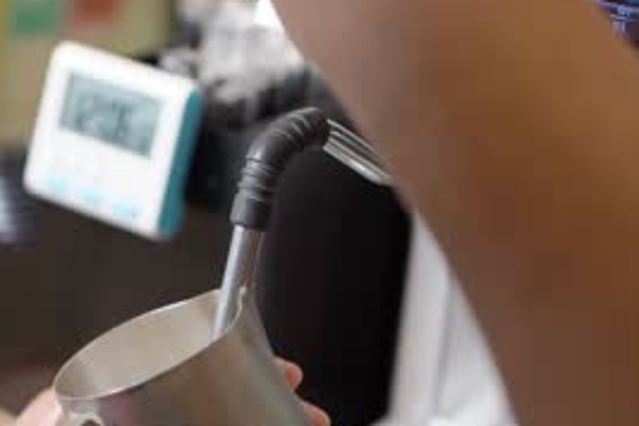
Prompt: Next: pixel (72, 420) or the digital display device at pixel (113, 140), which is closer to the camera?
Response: Pixel (72, 420).

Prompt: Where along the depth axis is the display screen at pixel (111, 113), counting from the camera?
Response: 104.9 centimeters.

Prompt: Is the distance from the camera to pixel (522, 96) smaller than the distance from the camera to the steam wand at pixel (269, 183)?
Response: Yep.

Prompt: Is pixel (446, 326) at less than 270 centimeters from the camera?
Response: Yep.

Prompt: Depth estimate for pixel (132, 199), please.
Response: 107.1 centimeters.

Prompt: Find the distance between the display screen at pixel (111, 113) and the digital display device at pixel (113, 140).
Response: 1.5 centimeters.

